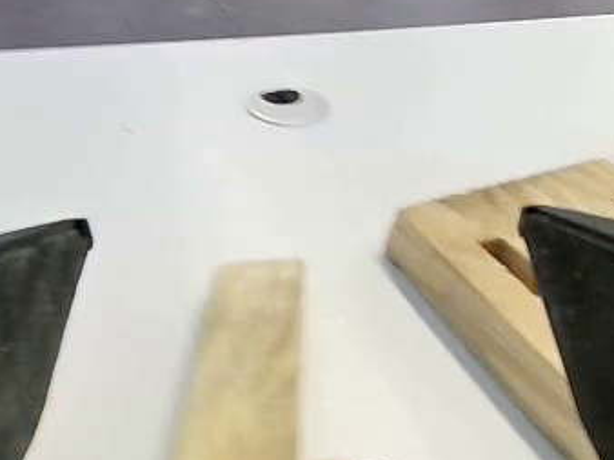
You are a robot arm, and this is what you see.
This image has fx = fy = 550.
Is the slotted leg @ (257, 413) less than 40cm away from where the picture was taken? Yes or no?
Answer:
yes
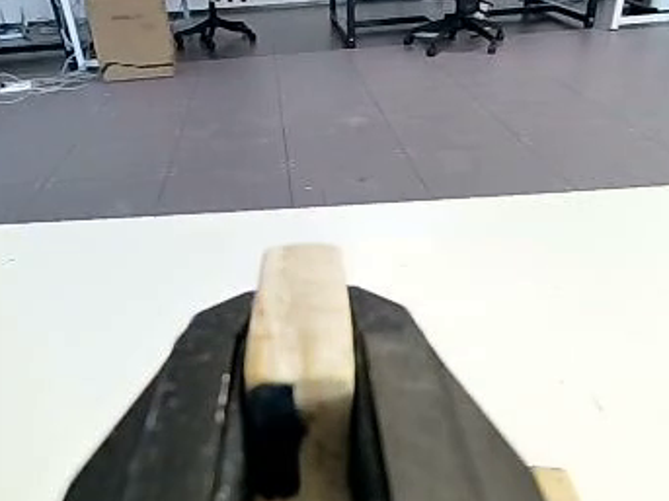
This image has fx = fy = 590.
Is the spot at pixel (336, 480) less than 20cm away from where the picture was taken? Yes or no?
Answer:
yes
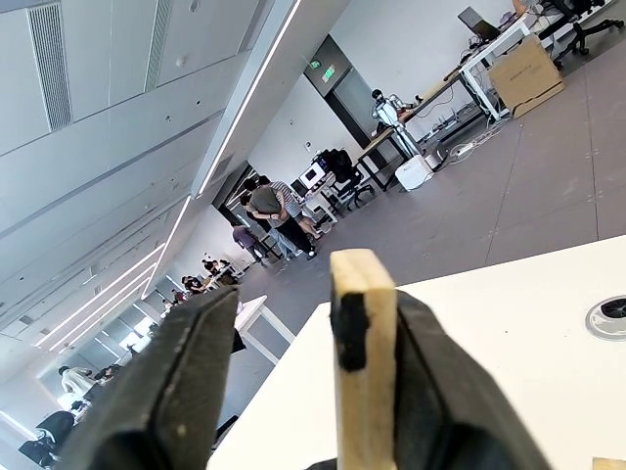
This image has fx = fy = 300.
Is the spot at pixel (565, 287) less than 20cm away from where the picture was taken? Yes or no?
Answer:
no
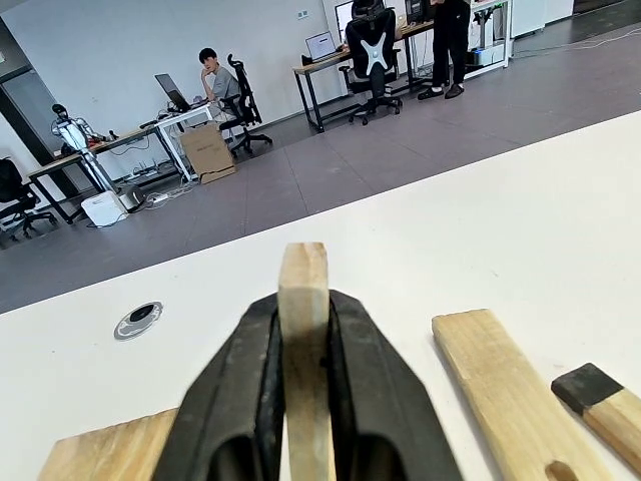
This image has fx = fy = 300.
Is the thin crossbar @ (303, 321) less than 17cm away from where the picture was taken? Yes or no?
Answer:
yes
